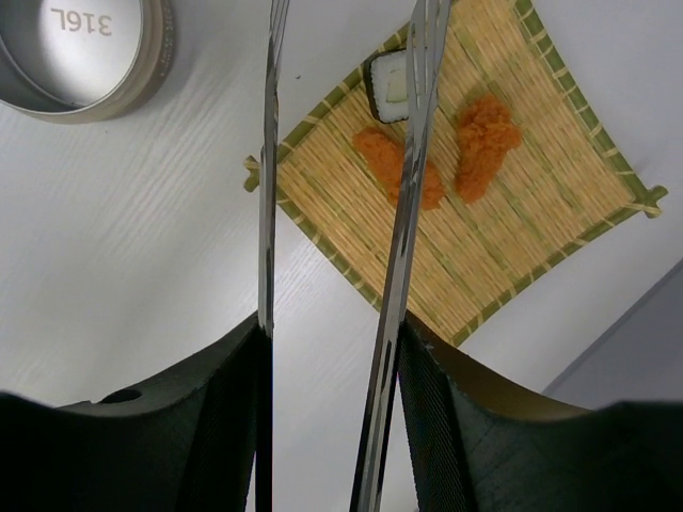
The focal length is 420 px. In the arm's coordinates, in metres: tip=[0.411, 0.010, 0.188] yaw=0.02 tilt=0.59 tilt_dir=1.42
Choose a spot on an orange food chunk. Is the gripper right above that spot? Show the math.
Orange food chunk: pixel (487, 132)
Spot straight below the gripper: (309, 224)
Gap right in the image ≈ 0.110 m
Gap up in the image ≈ 0.064 m
Image right, in the arm's axes = (cos(yaw), sin(yaw)) = (cos(0.02), sin(0.02)) = (1.000, 0.020)
Image up, in the arm's axes = (-sin(yaw), cos(yaw)) = (-0.020, 1.000)
Move = gap right * image right + gap up * image up = 0.110 * (1.000, 0.020) + 0.064 * (-0.020, 1.000) = (0.109, 0.066) m
Target = tip + move = (0.411, 0.010) + (0.109, 0.066) = (0.520, 0.076) m
Length of the move = sqrt(0.109^2 + 0.066^2) = 0.127 m
Lined up (within 0.02 m)? 0.127 >= 0.02, so no
